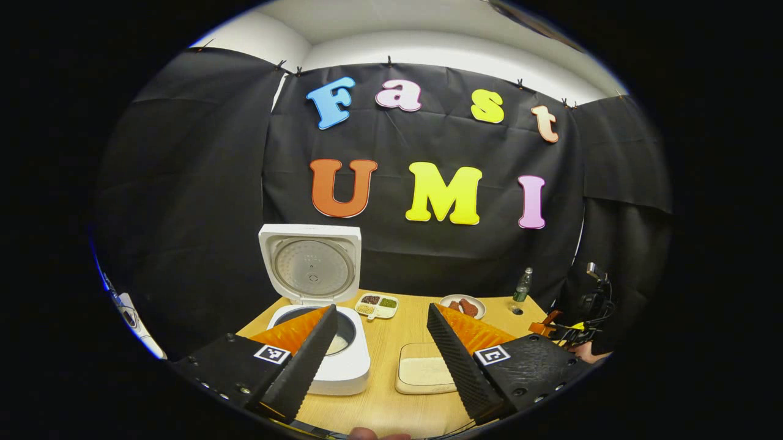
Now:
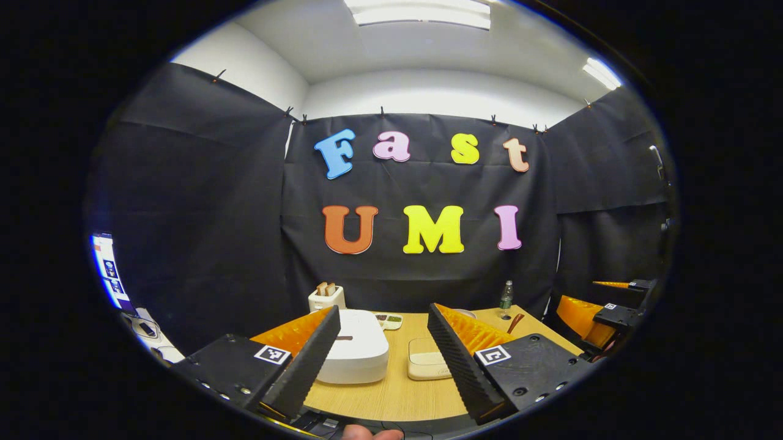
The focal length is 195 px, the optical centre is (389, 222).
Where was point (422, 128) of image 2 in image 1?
[437, 80]
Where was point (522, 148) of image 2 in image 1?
[552, 117]
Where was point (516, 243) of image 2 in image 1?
[539, 222]
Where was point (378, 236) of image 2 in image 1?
[375, 196]
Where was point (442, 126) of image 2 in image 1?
[461, 80]
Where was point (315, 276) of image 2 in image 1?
hidden
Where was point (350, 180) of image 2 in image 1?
[346, 130]
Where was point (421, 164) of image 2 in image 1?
[434, 116]
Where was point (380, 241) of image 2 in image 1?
[378, 203]
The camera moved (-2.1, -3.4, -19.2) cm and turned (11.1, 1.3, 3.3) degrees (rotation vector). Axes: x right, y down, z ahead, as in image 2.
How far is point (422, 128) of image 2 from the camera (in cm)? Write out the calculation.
Match in image 1: (437, 80)
Lens distortion: too large to triangulate
Estimated depth ≈ 104.6 cm
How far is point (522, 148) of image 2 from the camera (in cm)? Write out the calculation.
Match in image 1: (552, 117)
Lens distortion: too large to triangulate
Estimated depth ≈ 94.1 cm
